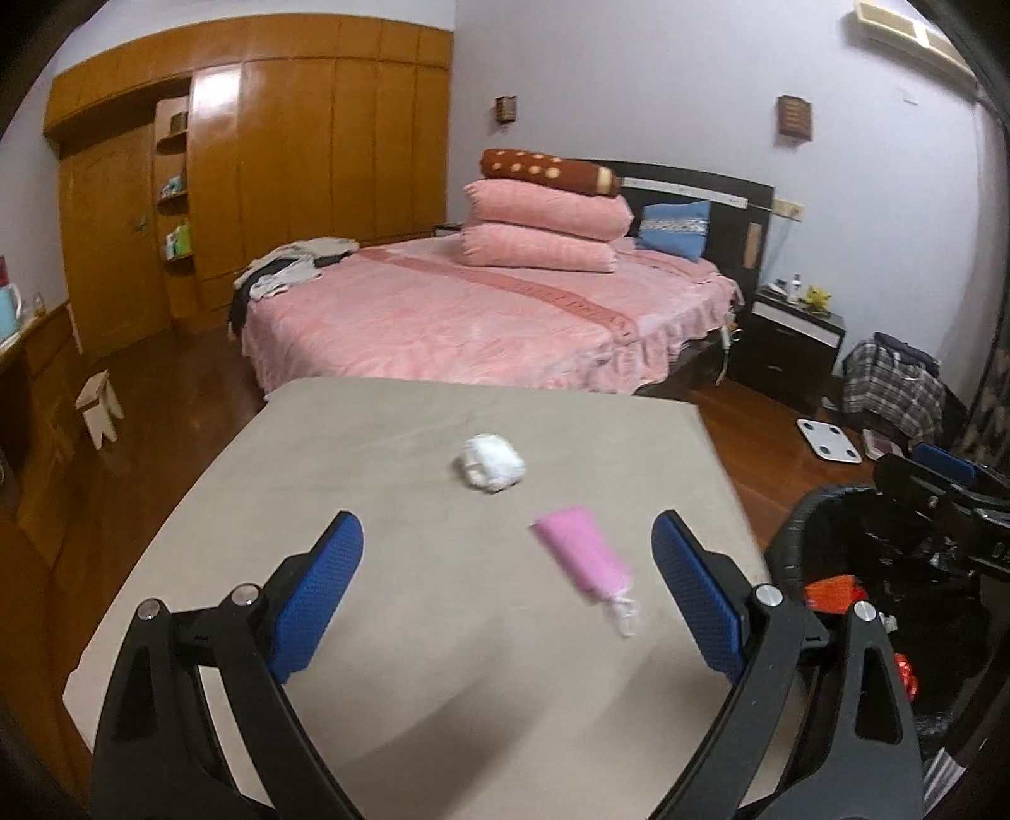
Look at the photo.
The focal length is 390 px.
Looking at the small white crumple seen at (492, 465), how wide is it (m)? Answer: 0.05 m or so.
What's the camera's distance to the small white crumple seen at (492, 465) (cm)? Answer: About 33 cm.
